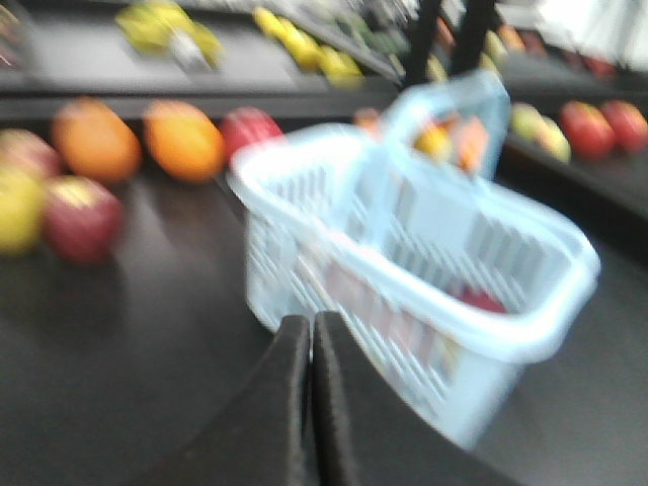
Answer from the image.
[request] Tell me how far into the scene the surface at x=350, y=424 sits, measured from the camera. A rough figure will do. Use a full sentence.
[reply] In camera coordinates, the surface at x=350, y=424 has a depth of 3 inches.
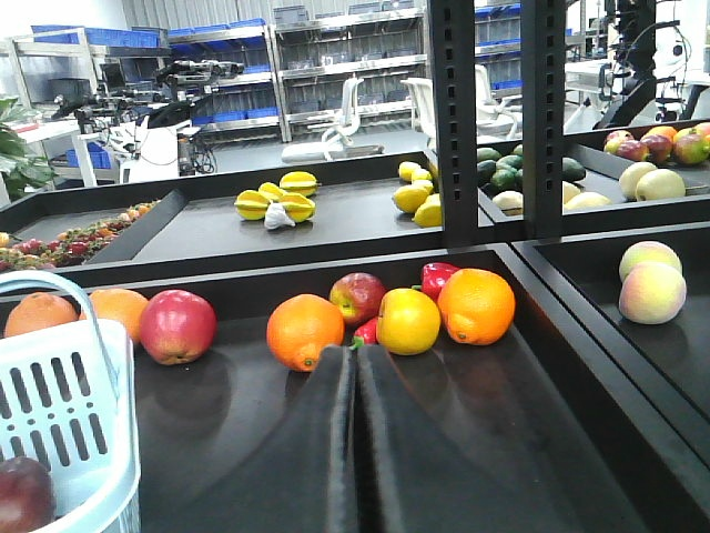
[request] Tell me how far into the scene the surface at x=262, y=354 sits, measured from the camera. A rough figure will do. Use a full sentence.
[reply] In camera coordinates, the surface at x=262, y=354 has a depth of 28 inches.
